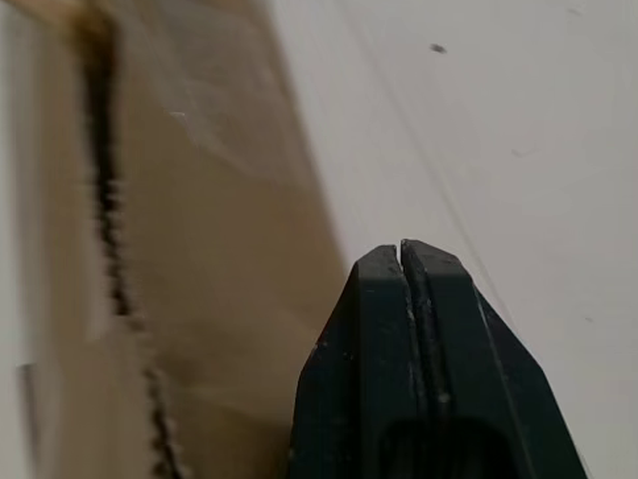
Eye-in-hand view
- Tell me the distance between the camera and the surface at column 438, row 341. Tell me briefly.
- Roughly 6.6 centimetres.
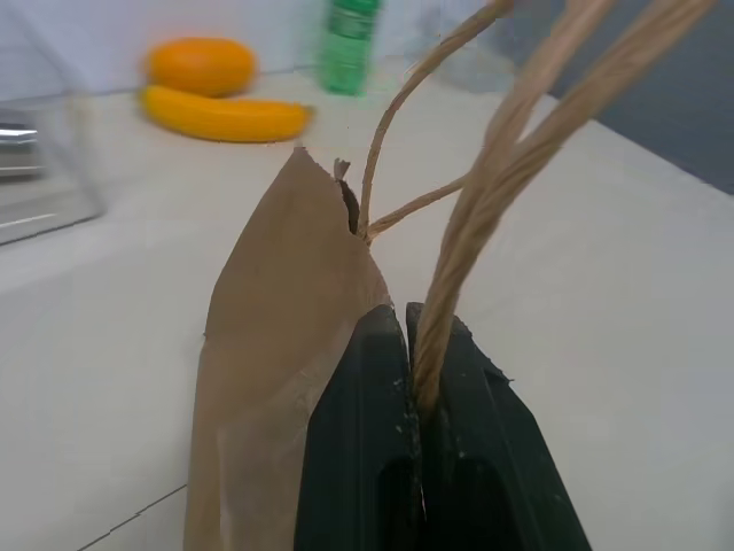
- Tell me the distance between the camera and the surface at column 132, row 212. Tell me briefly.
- Roughly 34.0 centimetres.
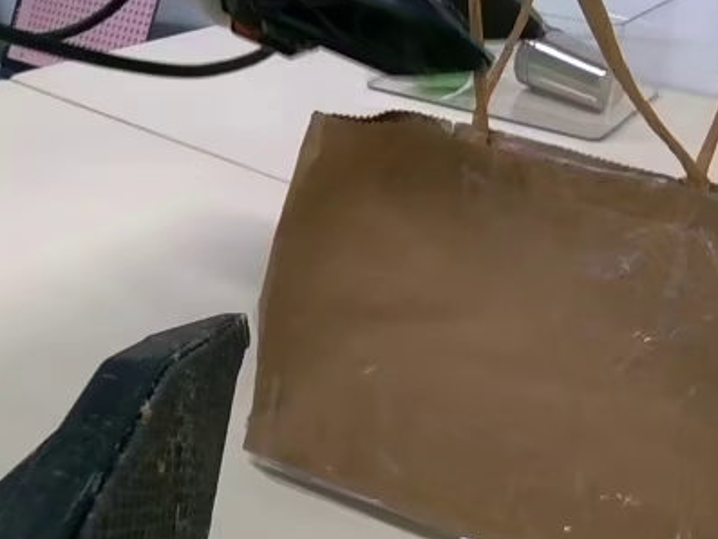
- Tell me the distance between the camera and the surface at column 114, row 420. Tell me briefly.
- Roughly 6.9 centimetres.
